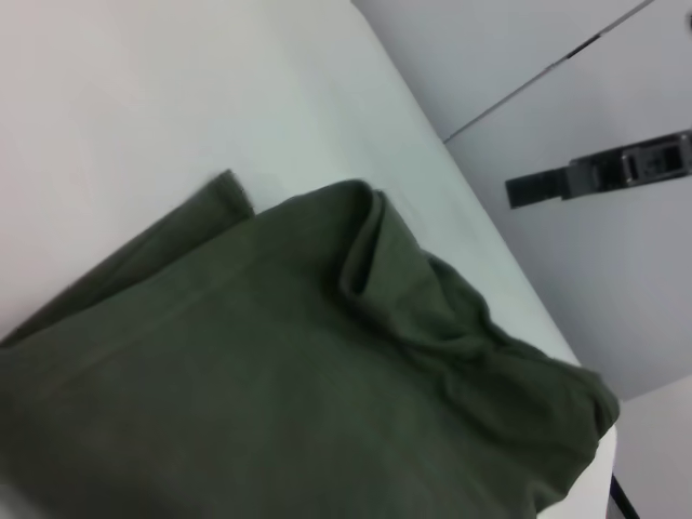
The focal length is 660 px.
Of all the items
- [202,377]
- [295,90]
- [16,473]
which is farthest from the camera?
[295,90]

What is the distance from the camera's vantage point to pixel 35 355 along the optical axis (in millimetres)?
200

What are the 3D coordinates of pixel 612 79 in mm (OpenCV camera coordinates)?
(287, -193, 698)

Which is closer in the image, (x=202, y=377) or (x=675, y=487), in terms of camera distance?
(x=202, y=377)

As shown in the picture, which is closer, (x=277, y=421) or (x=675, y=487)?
(x=277, y=421)

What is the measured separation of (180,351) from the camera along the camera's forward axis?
0.25 metres

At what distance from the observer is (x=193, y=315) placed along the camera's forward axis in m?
0.27

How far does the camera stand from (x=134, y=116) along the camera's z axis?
1.112 ft

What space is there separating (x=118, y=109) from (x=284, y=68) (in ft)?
0.69

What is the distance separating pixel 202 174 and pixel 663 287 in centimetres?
57.4

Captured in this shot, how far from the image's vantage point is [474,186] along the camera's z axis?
0.79 meters

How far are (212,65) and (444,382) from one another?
25.0cm

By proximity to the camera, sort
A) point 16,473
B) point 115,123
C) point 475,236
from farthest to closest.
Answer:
1. point 475,236
2. point 115,123
3. point 16,473

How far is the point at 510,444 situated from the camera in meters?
0.41

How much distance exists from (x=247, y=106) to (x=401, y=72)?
38.9cm

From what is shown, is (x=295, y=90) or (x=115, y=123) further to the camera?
(x=295, y=90)

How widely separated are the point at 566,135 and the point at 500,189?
0.09 meters

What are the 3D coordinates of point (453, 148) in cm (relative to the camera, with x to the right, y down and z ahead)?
(13.6, -13.7, 78.4)

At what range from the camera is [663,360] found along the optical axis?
75.4 centimetres

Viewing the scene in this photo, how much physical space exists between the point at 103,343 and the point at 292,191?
226mm

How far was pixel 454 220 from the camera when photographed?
2.173 feet

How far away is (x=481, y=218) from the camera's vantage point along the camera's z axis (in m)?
0.74

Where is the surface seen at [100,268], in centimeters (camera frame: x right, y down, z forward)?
(-9.7, 0.2, 27.0)
